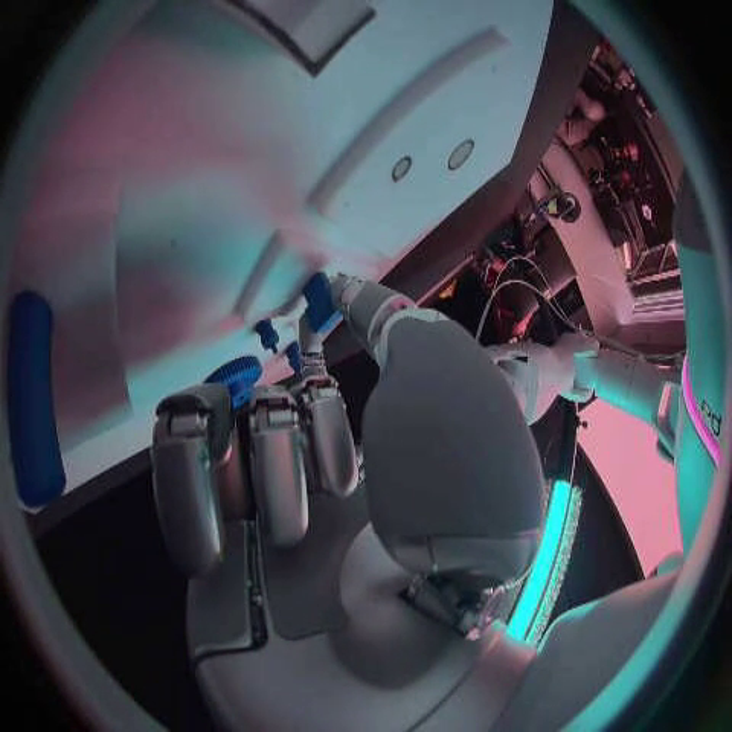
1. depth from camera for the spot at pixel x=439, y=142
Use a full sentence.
The range from the camera to the spot at pixel x=439, y=142 is 80 millimetres.
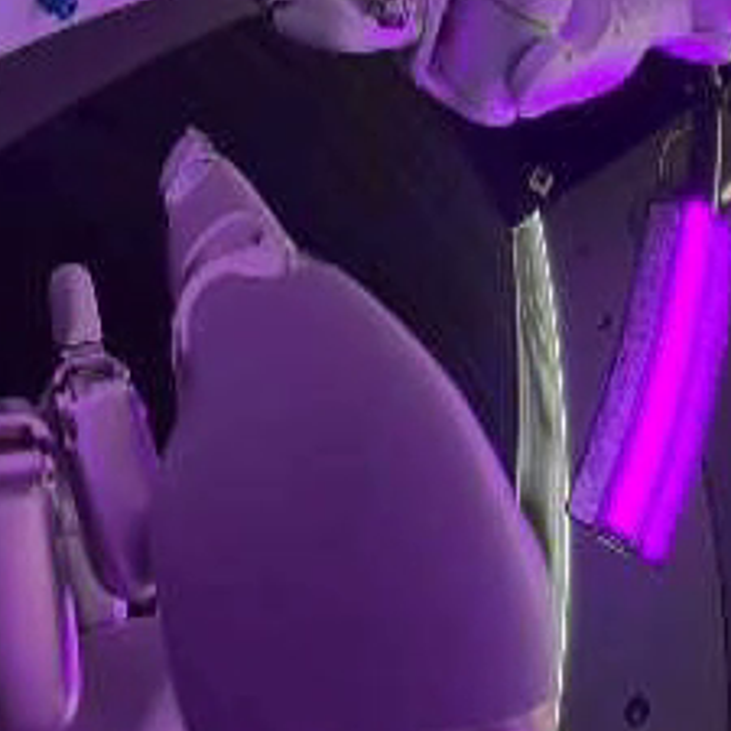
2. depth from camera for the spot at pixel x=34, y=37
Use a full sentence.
The range from the camera to the spot at pixel x=34, y=37 is 202 millimetres.
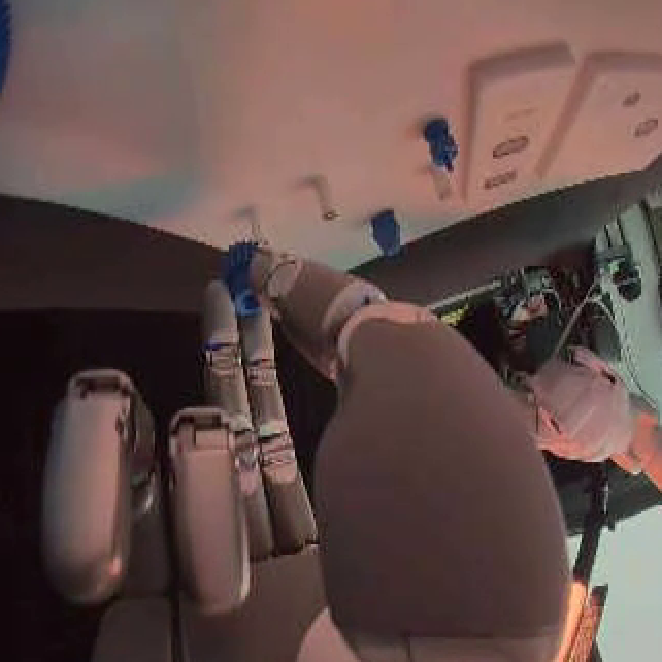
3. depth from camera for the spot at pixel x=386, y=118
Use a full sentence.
The range from the camera to the spot at pixel x=386, y=118 is 123 millimetres.
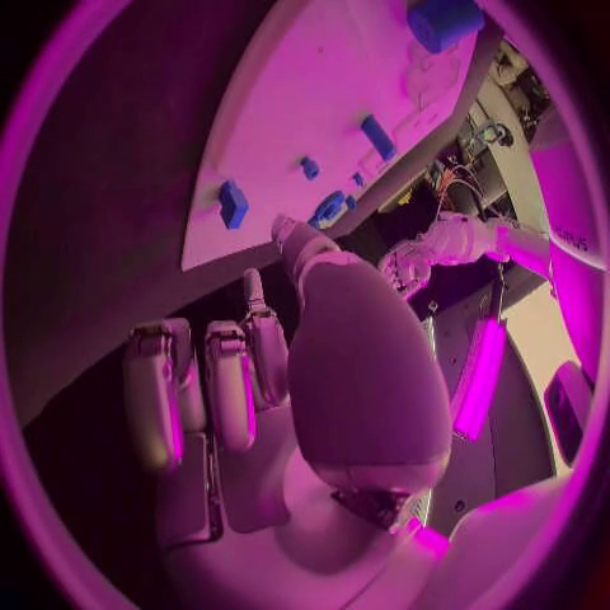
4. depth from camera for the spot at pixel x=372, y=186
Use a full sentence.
The range from the camera to the spot at pixel x=372, y=186 is 363 millimetres.
